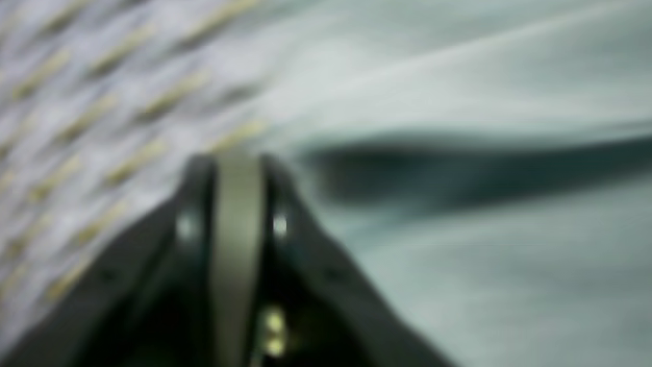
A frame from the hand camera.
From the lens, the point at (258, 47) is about 7.3 inches away.
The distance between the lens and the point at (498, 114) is 6.5 inches.
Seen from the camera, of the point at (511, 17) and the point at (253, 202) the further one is the point at (511, 17).
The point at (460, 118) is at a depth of 6.6 inches.
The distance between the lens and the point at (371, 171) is 7.0 inches.
